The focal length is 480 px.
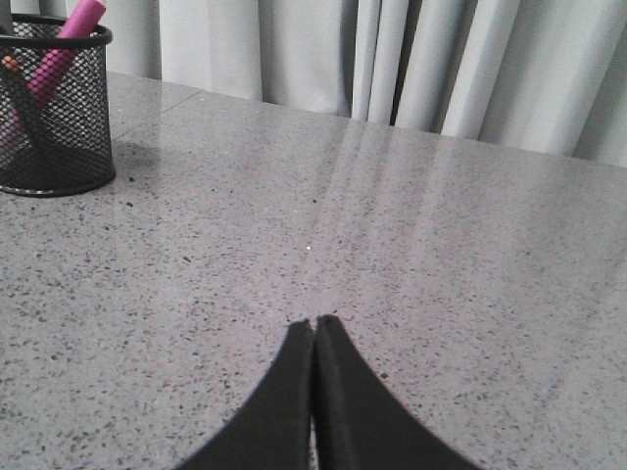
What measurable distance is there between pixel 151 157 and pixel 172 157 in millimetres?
17

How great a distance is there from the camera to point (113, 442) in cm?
16.9

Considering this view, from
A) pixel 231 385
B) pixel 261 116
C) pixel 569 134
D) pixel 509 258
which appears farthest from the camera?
pixel 569 134

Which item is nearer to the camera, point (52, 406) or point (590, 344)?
point (52, 406)

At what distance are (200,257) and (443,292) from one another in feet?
0.47

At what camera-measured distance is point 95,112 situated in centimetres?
31.3

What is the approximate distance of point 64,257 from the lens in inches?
10.12

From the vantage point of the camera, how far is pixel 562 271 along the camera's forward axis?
12.76 inches

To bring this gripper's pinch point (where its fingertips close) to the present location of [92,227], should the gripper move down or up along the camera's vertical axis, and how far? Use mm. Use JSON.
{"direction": "up", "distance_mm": 30}

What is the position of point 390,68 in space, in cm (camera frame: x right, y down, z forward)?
(8.8, -18.9, 57.9)

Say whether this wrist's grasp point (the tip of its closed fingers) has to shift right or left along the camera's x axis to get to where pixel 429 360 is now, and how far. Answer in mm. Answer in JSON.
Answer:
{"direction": "right", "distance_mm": 53}

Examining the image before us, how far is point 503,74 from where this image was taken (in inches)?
23.03

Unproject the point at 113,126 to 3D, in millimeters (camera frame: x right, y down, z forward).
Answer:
(-188, -91, 446)

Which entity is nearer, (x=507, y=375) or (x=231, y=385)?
(x=231, y=385)

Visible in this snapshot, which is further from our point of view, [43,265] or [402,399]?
[43,265]

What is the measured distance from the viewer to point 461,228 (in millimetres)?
361

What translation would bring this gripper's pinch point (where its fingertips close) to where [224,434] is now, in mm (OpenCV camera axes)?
(-14, -2, -48)

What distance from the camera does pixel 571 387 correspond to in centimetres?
22.7

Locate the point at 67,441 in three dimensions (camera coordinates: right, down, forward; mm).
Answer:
(-86, 75, 167)

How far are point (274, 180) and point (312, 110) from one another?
10.74 inches

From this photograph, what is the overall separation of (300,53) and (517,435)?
516 millimetres

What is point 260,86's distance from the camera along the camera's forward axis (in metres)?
0.62

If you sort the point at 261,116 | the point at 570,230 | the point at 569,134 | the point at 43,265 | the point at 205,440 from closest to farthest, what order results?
1. the point at 205,440
2. the point at 43,265
3. the point at 570,230
4. the point at 261,116
5. the point at 569,134

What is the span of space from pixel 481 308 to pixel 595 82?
0.42 m

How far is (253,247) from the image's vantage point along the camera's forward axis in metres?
0.30

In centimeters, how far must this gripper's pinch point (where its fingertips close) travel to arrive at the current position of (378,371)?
10.9

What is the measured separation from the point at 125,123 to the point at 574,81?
1.613 feet
